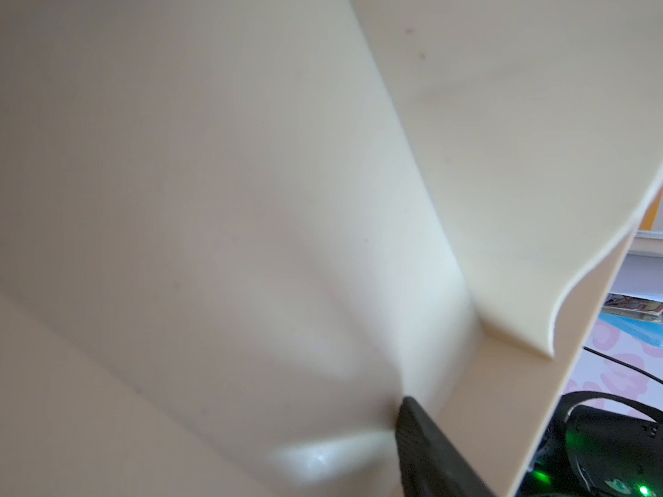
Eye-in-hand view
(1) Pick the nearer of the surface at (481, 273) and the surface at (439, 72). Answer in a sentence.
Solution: The nearer one is the surface at (439, 72).
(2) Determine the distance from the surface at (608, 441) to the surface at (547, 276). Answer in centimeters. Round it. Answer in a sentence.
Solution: They're about 27 cm apart.
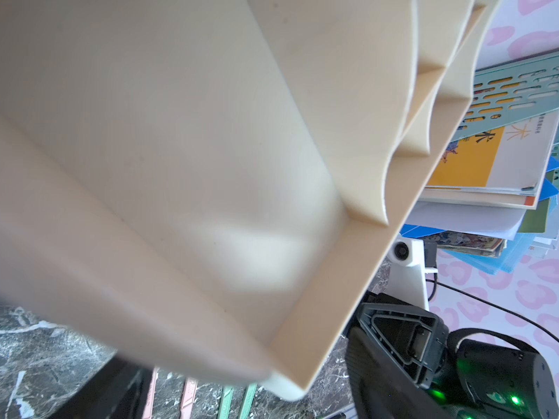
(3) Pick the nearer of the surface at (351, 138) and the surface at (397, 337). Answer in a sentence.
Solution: The nearer one is the surface at (351, 138).
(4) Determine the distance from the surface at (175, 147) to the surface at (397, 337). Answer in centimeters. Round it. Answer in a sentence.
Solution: They're about 27 cm apart.
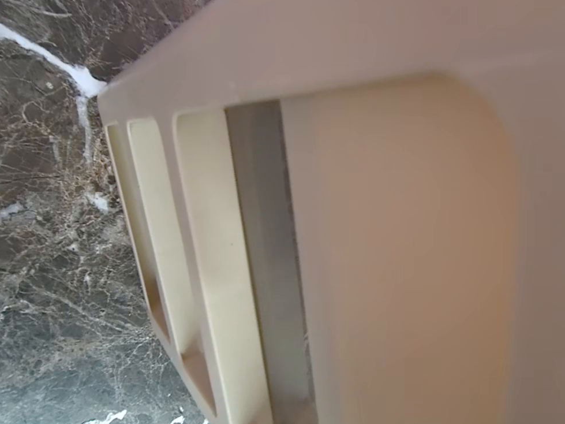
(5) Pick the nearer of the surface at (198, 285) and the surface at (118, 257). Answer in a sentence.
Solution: The nearer one is the surface at (198, 285).
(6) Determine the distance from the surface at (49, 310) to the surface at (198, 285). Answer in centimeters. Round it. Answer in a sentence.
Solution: They're about 18 cm apart.
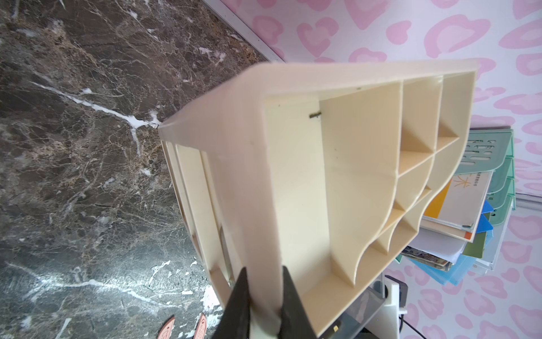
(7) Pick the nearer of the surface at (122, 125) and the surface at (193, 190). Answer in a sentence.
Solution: The nearer one is the surface at (193, 190).
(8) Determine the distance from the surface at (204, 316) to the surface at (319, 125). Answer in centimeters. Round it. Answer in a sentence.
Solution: They're about 40 cm apart.
